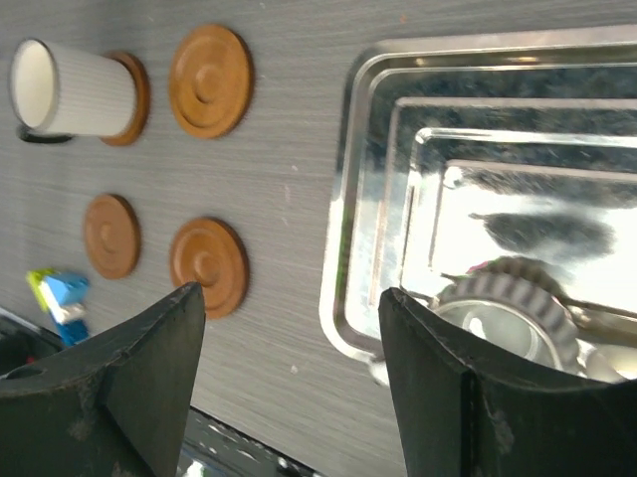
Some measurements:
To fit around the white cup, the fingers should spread 84mm.
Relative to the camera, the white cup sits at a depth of 416mm.
